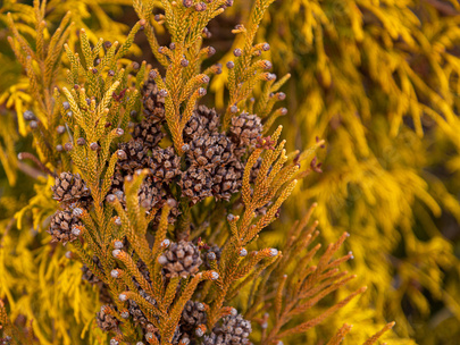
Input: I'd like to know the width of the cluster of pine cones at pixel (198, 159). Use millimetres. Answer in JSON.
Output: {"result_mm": 34}
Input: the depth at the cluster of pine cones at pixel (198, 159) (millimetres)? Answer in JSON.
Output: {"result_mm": 131}
